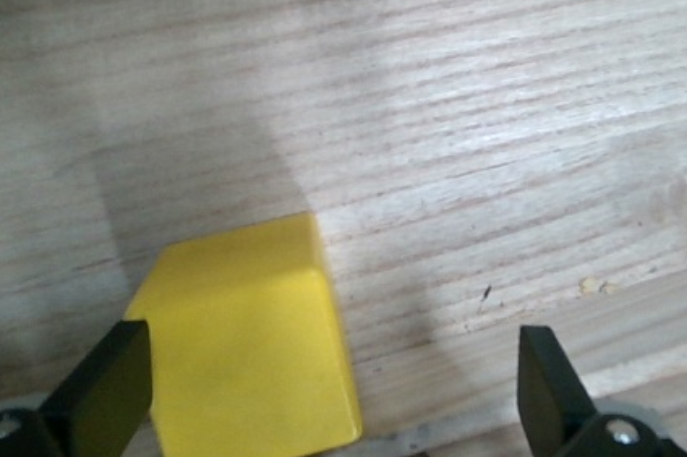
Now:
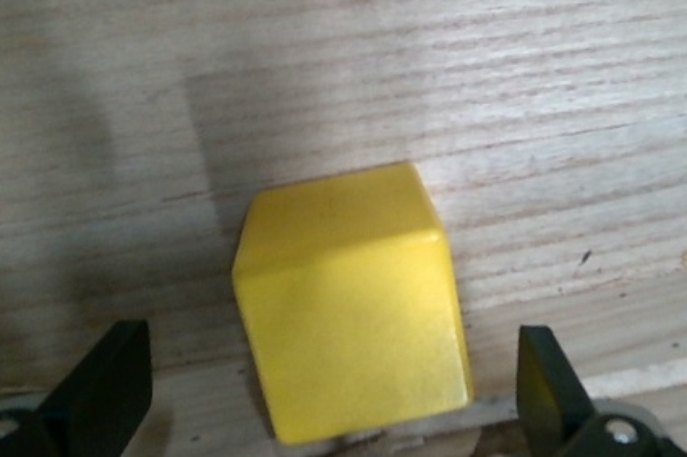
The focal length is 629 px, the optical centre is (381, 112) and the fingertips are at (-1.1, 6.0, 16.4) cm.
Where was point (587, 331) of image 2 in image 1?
[486, 363]
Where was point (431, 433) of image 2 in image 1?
out of view
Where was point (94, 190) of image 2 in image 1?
[7, 265]
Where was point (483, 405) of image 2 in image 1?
[384, 442]
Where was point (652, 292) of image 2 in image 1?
[551, 321]
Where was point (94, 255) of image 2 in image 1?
[9, 329]
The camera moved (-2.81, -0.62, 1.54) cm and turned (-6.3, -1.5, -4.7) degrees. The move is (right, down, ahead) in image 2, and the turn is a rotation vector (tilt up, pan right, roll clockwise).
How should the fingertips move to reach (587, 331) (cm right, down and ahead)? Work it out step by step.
In image 1: (486, 363)
Lens distortion: small
Without the rotation = (486, 363) rotated by (6.3, 1.5, 4.7) degrees = (481, 295)
Parallax in x = 481 - 587 = -106 px
Pixels from centre = 481 - 381 = 100 px
Depth = (focal length × move right - pixels from centre × move ahead) / parallax = (629 × (-2.81) - 100 × 1.54) / (-106) = (-1767.49 - 154) / (-106) = -1921.49 / (-106) = 18.1 cm
Right of the camera = (x - centre x) × depth / focal length = (587 - 381) × 18.1 / 629 = 5.9 cm
Down from the camera = (y - centre y) × depth / focal length = (331 - 112) × 18.1 / 629 = 6.3 cm
Offset = (right, down, depth) - fingertips = (5.9, 6.3, 18.1) - (-1.1, 6.0, 16.4) = (7.0, 0.3, 1.7) cm
Would the fingertips close on that exact spot? no
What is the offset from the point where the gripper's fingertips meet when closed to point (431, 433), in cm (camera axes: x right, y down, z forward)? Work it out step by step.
In image 1: out of view, so can't triangulate
Depth ≈ 16.5 cm
Right of the camera = (x - centre x) × depth / focal length = (431 - 381) × 16.5 / 629 = 1.3 cm
Down from the camera = (y - centre y) × depth / focal length = (433 - 112) × 16.5 / 629 = 8.4 cm
Offset = (right, down, depth) - fingertips = (1.3, 8.4, 16.5) - (-1.1, 6.0, 16.4) = (2.4, 2.4, 0.1) cm
Would the fingertips close on that exact spot? no
